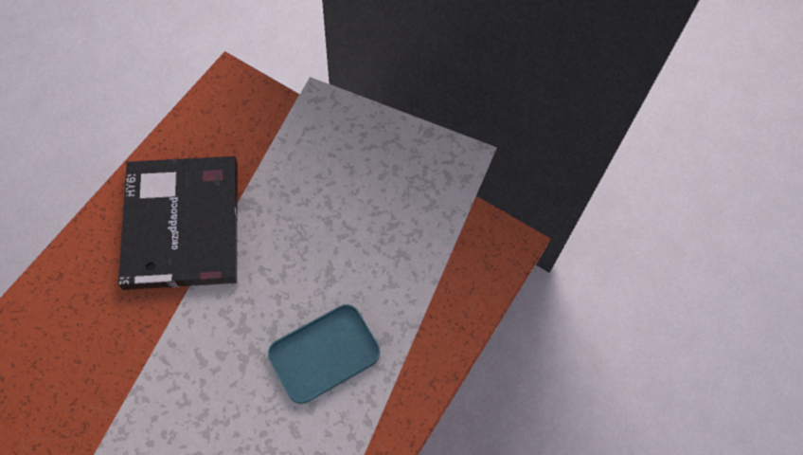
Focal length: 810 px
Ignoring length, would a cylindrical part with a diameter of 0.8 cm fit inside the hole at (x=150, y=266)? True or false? True
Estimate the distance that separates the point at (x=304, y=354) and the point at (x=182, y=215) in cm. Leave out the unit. 22.8
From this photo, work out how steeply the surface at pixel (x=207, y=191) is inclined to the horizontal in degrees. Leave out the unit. 0
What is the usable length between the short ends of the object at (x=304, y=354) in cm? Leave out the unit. 11.3
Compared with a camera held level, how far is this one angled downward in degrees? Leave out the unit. 65
